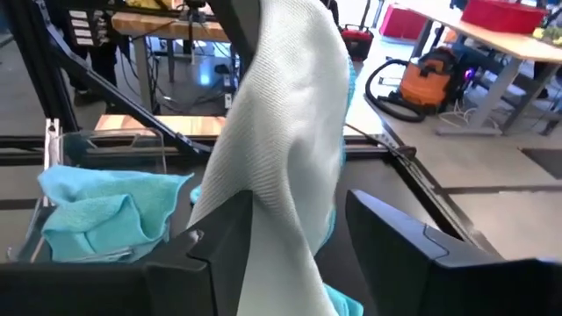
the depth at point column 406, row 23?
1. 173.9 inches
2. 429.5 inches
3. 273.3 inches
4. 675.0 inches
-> 1.
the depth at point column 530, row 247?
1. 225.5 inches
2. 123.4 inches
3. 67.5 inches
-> 3.
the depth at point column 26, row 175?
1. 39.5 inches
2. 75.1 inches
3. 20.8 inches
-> 3.
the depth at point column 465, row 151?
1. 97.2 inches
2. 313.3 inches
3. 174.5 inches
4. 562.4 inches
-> 1.
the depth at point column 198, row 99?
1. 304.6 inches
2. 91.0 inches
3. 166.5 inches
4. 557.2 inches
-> 2.
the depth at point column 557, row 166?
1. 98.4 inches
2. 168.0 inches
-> 1.
